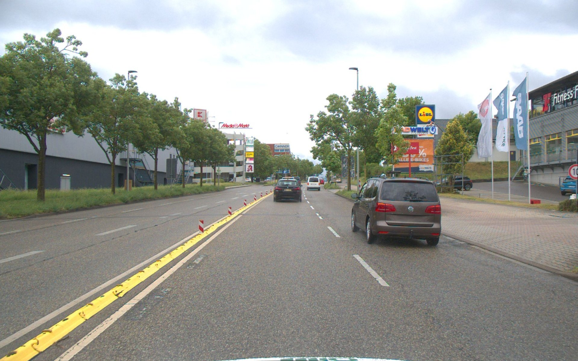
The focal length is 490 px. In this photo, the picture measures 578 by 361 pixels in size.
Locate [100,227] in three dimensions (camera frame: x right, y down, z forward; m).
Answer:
(-6.32, 1.55, 15.85)

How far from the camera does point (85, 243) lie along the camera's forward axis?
11.8 meters

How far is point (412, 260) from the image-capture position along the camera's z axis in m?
9.16

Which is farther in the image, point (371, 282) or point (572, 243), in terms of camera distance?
point (572, 243)

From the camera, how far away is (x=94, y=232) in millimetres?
14325

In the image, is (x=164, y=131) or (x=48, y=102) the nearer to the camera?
(x=48, y=102)

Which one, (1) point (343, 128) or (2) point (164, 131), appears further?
(2) point (164, 131)

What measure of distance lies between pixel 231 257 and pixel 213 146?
5568 cm

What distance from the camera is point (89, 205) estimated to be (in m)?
27.9

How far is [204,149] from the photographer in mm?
63615

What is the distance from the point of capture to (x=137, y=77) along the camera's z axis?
1497 inches

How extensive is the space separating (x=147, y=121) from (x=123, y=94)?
9.39 ft

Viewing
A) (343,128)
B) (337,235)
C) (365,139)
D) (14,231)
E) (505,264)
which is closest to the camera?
(505,264)

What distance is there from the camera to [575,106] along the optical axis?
47421 millimetres

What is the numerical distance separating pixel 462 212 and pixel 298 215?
667 centimetres

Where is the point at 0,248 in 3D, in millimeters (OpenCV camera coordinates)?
(-6790, 1574, 11262)

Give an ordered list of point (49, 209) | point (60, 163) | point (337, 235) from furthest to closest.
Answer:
point (60, 163)
point (49, 209)
point (337, 235)

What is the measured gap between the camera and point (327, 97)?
154ft

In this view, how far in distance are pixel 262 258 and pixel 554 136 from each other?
51.1m

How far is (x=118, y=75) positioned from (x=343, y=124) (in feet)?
62.7

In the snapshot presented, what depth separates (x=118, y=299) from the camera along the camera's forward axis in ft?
19.9

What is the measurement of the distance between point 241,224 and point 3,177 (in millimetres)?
36006

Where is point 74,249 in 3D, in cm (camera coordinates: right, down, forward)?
(-485, 152, 1075)
